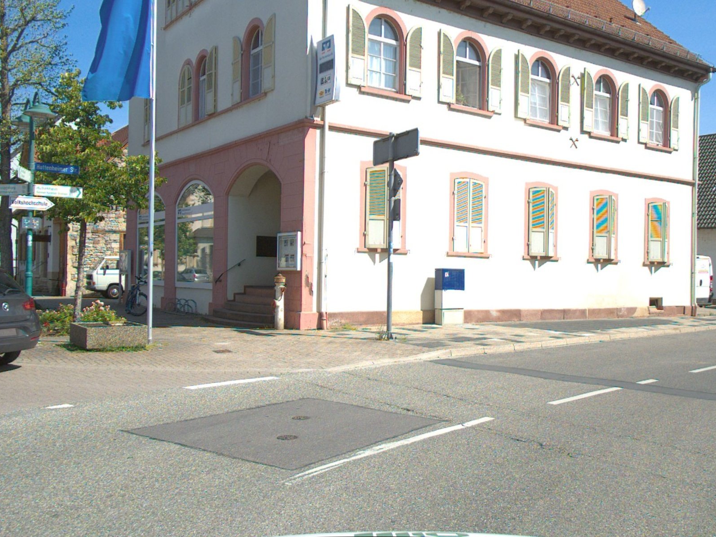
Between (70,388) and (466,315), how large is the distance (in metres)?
12.0

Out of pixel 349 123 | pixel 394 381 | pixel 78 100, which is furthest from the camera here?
pixel 349 123

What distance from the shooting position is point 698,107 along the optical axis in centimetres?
2527

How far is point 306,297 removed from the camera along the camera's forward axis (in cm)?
1659

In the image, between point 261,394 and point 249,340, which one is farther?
point 249,340

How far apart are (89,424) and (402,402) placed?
351 centimetres

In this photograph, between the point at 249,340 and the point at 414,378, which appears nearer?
the point at 414,378

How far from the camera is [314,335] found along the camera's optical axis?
1547cm

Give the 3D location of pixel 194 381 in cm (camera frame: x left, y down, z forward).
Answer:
(225, 147, 999)

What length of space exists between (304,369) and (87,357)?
141 inches

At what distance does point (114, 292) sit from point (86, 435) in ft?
93.7

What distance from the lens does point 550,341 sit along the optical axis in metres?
15.5

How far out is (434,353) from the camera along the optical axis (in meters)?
12.9

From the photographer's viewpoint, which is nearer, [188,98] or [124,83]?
[124,83]

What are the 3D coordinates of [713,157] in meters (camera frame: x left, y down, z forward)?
(-21.34, -6.36, 42.96)

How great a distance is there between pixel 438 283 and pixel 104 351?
8.90 m

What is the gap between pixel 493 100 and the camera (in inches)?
779

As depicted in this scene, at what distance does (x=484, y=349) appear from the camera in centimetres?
1385

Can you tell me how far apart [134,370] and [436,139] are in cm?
1054

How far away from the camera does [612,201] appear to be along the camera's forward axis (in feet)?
73.7

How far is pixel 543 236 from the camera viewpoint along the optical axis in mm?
20675

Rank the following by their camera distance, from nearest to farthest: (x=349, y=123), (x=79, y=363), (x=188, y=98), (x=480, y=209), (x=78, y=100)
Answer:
(x=79, y=363)
(x=78, y=100)
(x=349, y=123)
(x=480, y=209)
(x=188, y=98)

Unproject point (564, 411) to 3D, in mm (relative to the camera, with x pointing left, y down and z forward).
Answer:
(-2355, 1560, 8212)
